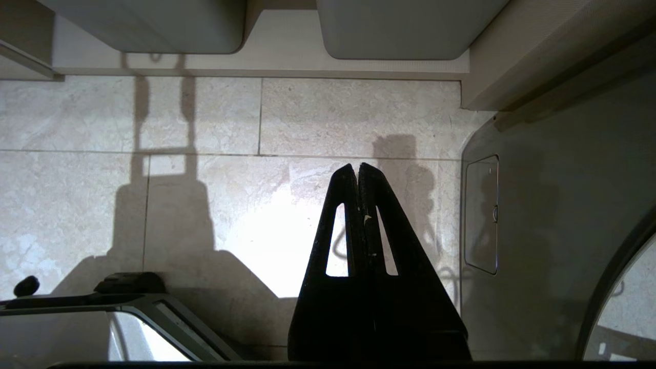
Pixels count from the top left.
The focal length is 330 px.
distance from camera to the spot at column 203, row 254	57.3 cm.
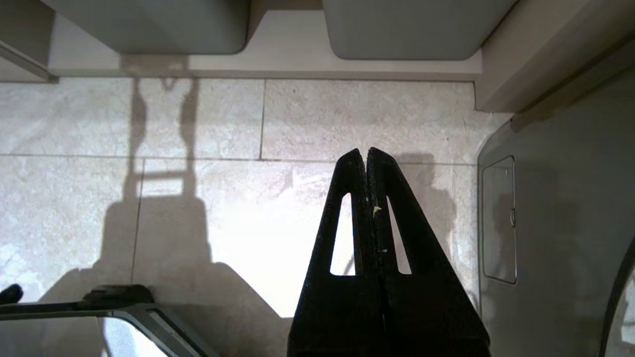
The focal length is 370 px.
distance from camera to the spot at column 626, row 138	26.3 cm.
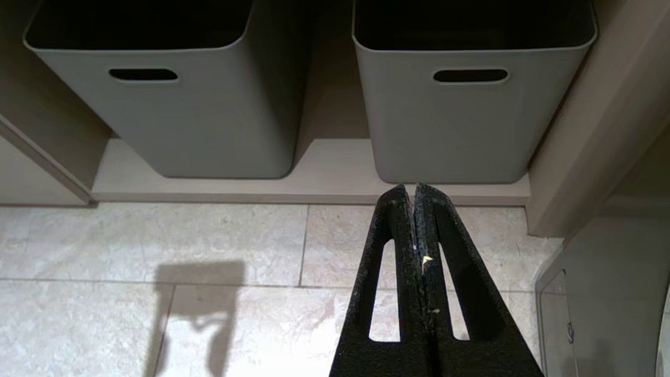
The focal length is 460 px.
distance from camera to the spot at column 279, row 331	67.7 cm.
